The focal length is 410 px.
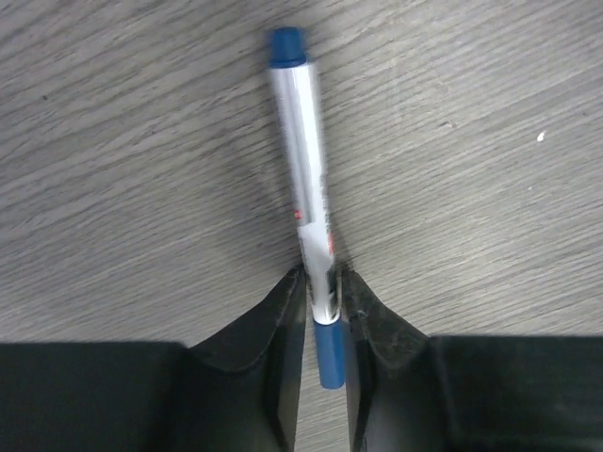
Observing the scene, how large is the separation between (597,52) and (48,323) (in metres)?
0.206

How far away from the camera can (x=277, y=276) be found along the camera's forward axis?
0.497 ft

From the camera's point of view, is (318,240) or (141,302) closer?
(318,240)

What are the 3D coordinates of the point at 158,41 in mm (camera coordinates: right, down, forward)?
(-36, -46, 104)

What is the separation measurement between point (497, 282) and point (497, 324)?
26mm

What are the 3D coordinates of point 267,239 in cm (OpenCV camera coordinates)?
(-1.2, 0.5, 14.1)

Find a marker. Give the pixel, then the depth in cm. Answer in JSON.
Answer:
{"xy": [305, 169], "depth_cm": 11.8}

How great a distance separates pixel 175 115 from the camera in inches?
4.52

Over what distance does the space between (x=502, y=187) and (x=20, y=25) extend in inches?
5.59

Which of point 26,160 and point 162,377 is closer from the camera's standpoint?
point 162,377

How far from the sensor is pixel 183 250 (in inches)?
5.63

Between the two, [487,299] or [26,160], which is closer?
[26,160]

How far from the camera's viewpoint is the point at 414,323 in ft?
0.556

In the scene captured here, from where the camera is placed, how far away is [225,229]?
0.138 m

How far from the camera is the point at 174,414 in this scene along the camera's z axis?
33mm

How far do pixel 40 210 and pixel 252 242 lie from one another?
67 mm

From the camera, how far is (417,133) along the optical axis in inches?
4.71

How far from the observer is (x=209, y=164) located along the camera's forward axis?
0.124 m
